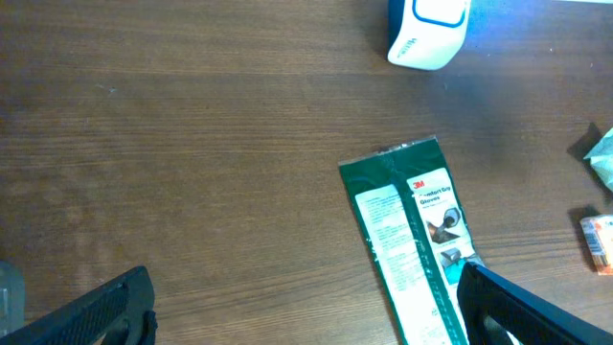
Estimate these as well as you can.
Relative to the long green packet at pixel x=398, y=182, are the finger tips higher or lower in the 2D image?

Lower.

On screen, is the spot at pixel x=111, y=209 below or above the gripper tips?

Above.

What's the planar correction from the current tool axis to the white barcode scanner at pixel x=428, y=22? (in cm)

Right 14.9 centimetres, up 7.2 centimetres.

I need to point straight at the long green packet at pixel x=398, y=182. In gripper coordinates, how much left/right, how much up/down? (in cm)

Right 11.1 centimetres, down 10.5 centimetres.

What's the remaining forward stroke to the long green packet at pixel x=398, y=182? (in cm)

26.6 centimetres.

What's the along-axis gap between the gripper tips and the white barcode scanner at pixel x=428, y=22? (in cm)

35.6 centimetres.

